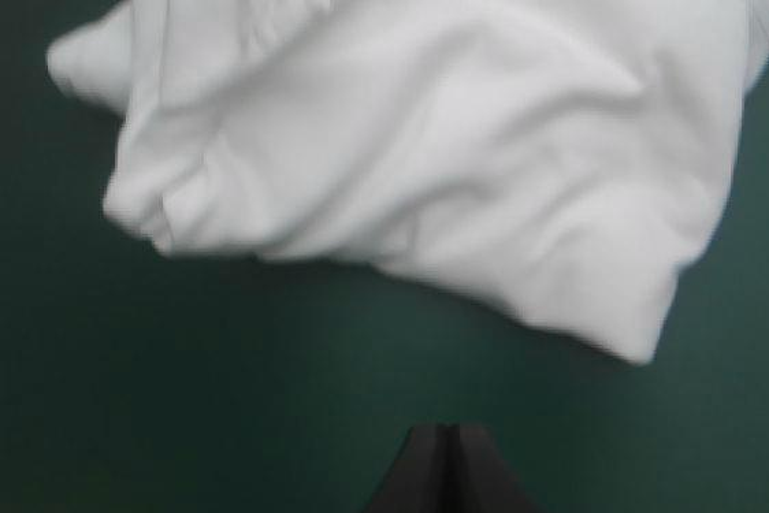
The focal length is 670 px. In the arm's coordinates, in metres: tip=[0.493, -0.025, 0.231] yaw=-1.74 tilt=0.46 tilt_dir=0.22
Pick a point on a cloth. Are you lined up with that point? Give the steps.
Cloth: pixel (591, 149)
Where the gripper would land: (506, 402)
Offset right in the image ≈ 0.031 m
Offset up in the image ≈ 0.097 m
Image right, in the arm's axes = (cos(yaw), sin(yaw)) = (cos(-1.74), sin(-1.74)) = (-0.168, -0.986)
Image up, in the arm's axes = (-sin(yaw), cos(yaw)) = (0.986, -0.168)
Move = offset right × image right + offset up × image up = 0.031 × (-0.168, -0.986) + 0.097 × (0.986, -0.168) = (0.090, -0.047) m
New position = tip + move = (0.493, -0.025) + (0.090, -0.047) = (0.583, -0.072) m
Distance to move = √(0.090² + (-0.047)²) = 0.102 m
Lined up (within 0.02 m)? 0.102 ≥ 0.02, so no
